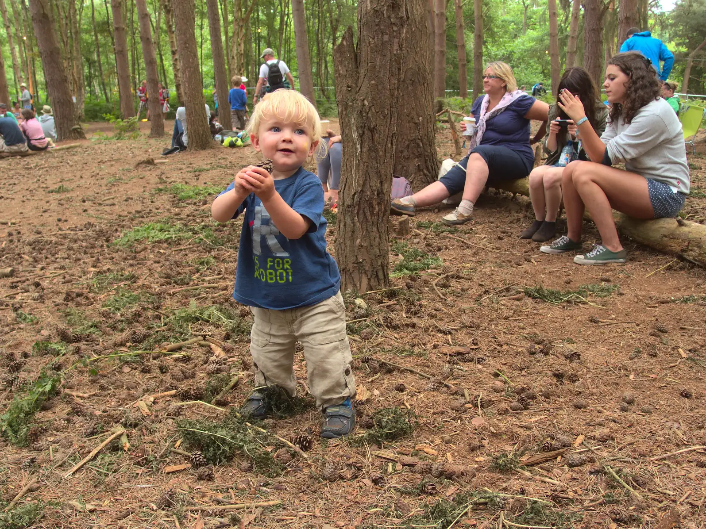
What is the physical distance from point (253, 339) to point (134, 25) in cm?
4561

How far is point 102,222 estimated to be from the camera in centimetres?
712

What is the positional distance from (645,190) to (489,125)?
2096 millimetres

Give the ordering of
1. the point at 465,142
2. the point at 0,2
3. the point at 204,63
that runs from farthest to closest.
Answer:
the point at 204,63 > the point at 0,2 > the point at 465,142

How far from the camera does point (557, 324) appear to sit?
12.6 ft

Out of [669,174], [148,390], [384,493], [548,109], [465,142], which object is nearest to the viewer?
[384,493]

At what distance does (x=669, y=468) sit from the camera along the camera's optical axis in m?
2.33

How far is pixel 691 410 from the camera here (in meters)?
2.74

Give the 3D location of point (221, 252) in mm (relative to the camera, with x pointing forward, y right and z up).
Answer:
(5664, -1236, 115)

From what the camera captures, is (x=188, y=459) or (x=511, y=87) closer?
(x=188, y=459)

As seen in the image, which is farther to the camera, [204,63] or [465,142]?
[204,63]

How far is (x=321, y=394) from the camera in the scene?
2756 mm

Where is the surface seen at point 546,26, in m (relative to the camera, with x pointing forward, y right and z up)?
(41.91, 13.50, 16.64)

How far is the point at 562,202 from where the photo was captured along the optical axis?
6110 millimetres

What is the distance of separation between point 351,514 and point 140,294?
306 centimetres

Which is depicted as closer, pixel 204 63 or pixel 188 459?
pixel 188 459

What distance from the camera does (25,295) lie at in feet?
15.8

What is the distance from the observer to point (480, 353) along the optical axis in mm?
3502

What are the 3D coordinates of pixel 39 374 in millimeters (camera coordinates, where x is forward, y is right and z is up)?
(3370, -1763, -618)

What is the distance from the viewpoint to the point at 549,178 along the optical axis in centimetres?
535

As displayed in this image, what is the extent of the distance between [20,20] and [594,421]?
41534 mm

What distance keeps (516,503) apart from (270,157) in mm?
1663

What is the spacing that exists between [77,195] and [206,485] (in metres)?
7.53
